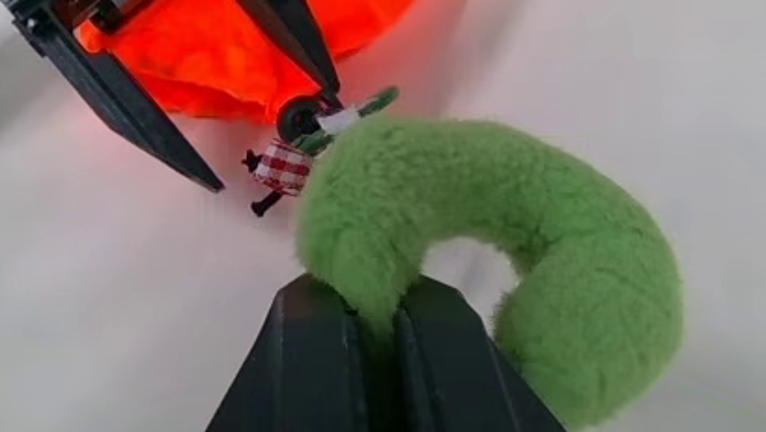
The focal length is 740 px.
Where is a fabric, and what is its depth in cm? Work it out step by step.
Location: (591, 326)
Edge pixels: (315, 173), (678, 341)
Apparent span = √((678 − 315)² + (341 − 173)²) = 400 px
Physical span ≈ 4.8 cm
Depth = focal length × physical span ÷ apparent span = 740 × 4.8 ÷ 400 = 8.9 cm
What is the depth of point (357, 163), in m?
0.09
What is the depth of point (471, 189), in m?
0.09
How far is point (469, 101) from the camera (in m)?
0.26
